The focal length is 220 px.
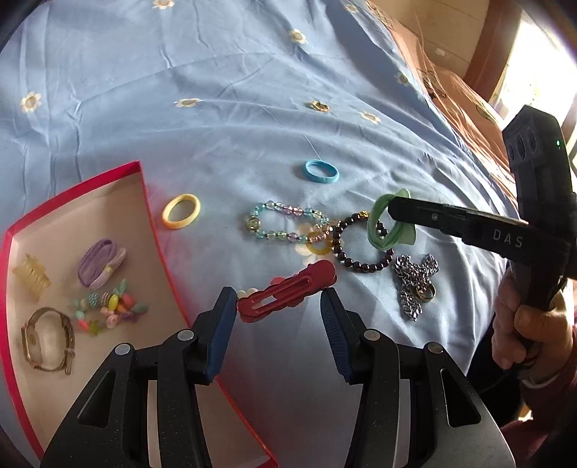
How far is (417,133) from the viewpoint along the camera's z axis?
43.4 cm

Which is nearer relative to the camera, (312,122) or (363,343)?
(363,343)

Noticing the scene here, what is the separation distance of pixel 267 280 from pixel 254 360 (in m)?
0.061

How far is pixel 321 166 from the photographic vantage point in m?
0.248

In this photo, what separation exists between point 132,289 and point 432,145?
0.636m

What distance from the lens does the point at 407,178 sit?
267 mm

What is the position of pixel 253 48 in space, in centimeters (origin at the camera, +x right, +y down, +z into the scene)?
(-5.4, -40.4, 34.9)

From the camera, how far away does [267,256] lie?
0.180 m

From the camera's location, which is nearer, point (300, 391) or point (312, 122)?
point (300, 391)

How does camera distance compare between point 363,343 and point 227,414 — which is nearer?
point 363,343

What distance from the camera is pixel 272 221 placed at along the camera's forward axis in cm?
20.1

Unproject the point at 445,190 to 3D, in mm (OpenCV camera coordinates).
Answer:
(258, -71, 267)

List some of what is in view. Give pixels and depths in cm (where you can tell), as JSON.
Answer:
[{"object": "green scrunchie", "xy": [384, 230]}, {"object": "red clip", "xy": [288, 291], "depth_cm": 12.0}, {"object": "bed", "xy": [217, 107], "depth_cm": 28.6}]

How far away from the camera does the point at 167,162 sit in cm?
22.3

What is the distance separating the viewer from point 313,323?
14.9 cm

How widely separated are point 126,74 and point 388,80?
0.637 meters

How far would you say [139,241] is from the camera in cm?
16.5

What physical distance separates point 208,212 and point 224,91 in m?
0.266
